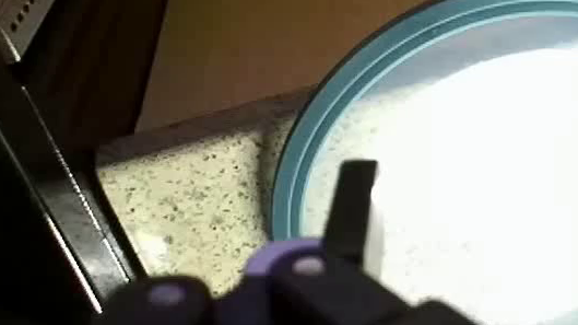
distance from camera to point column 223, row 215 (cm)?
49.2 centimeters
If I drew a straight line from point column 45, row 117 to point column 434, row 25, how long would it be (cm)?
20.8 centimeters
What is the depth value of point column 413, row 142 (cm)?
46.8 centimeters
If I'm looking through this camera, how far away is point column 45, row 117 (cm)?
44.7 centimeters
From this vantage point, how far off is point column 30, row 18 (cm)?
47.7 centimeters
Q: distance between point column 221, row 128 and point column 223, row 215 (cm)?
5.3 centimeters
